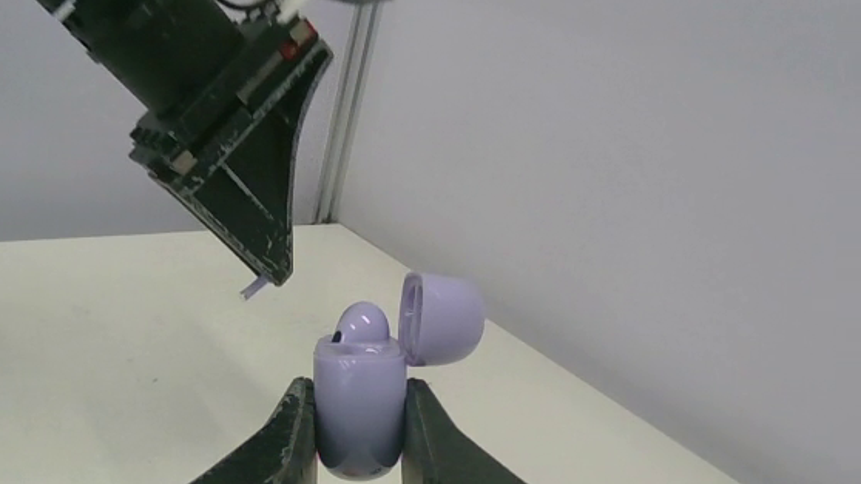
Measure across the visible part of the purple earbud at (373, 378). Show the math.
Real size ≈ 4.6 cm
Opposite edges: (320, 456), (444, 276)
Apparent size = √((444 − 320)² + (456 − 276)²) = 219 px
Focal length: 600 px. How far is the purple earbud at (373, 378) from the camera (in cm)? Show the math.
Distance = focal length × real size ÷ apparent size = 600 × 4.6 ÷ 219 = 12.6 cm
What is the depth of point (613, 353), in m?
0.672
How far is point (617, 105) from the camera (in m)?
0.631
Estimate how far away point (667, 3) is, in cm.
58.1
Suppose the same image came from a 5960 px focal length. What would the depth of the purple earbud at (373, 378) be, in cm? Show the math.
Distance = focal length × real size ÷ apparent size = 5960 × 4.6 ÷ 219 = 125.2 cm
